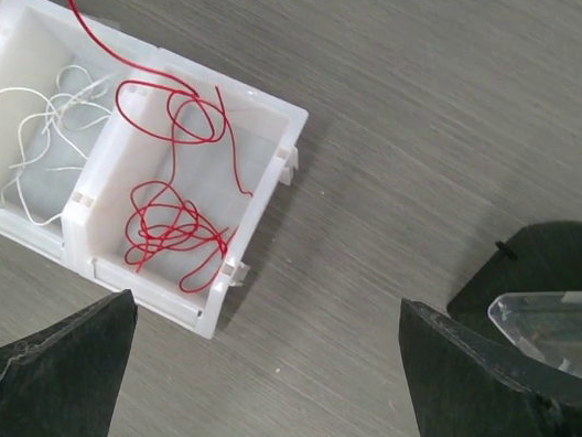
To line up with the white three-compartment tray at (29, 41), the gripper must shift left.
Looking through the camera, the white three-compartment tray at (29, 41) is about 15 inches away.
